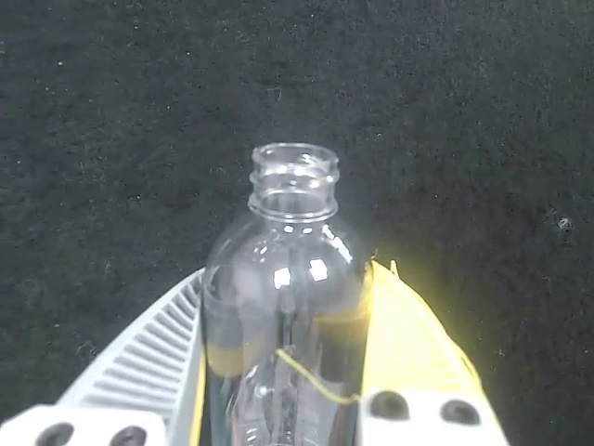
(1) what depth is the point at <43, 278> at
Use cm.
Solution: Roughly 17.9 cm.
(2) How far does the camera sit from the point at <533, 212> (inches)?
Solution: Roughly 9.4 in.
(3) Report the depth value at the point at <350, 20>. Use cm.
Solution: Roughly 22.6 cm.
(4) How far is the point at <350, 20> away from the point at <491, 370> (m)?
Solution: Roughly 0.199 m.
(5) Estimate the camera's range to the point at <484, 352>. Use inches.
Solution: Roughly 8.8 in.
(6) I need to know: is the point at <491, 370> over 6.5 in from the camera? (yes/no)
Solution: Yes.
